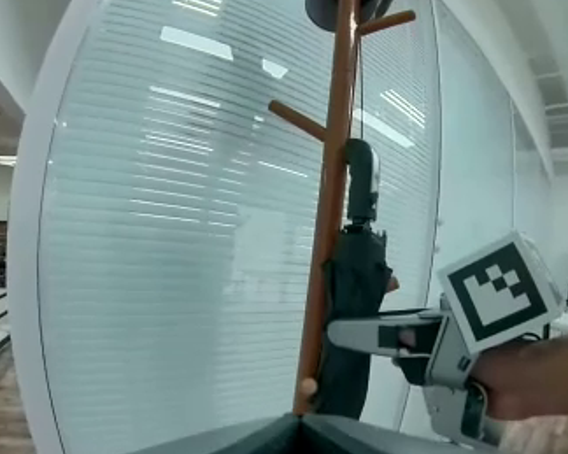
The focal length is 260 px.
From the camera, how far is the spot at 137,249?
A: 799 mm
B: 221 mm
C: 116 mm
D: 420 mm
D
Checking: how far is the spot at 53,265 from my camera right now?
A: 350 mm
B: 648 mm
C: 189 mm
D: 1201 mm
A
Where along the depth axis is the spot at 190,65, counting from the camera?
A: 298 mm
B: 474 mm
B
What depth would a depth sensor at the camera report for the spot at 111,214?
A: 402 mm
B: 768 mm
A
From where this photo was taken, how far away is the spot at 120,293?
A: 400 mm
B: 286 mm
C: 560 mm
A
